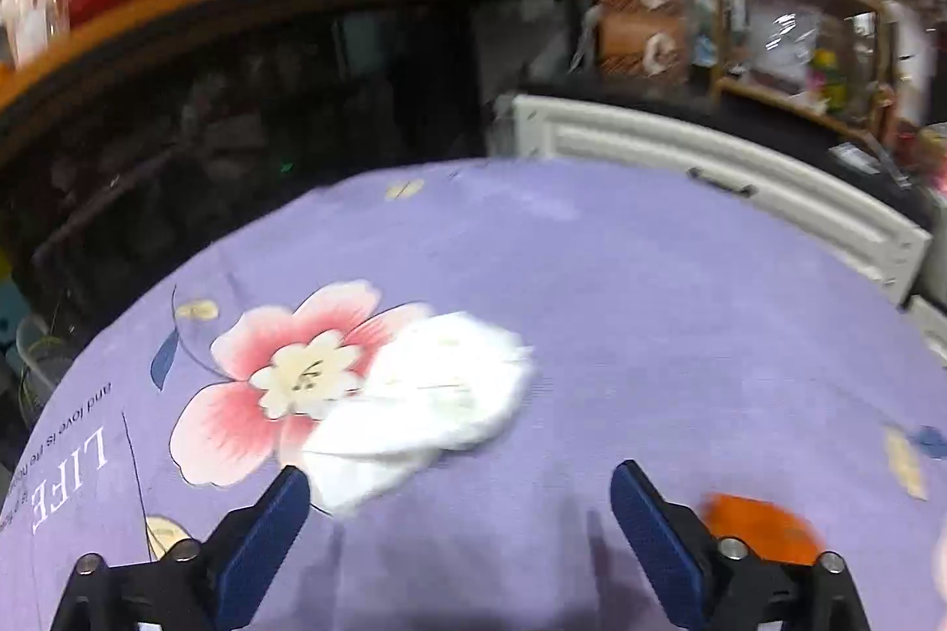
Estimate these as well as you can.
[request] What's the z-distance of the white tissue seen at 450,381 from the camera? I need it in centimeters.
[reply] 16.5 cm
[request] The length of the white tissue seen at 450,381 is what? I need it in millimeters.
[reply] 110 mm
